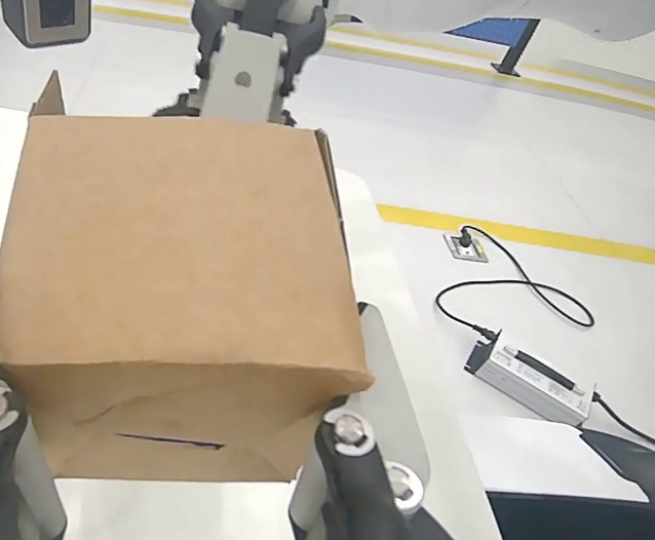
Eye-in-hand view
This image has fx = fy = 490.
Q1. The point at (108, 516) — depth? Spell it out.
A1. twenty-six centimetres

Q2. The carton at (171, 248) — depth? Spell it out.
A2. eleven centimetres

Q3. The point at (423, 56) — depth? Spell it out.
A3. three hundred seventeen centimetres

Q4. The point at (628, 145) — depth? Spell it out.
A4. two hundred ninety-one centimetres

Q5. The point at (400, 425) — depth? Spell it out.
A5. eleven centimetres

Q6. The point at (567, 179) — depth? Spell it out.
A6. two hundred forty-two centimetres

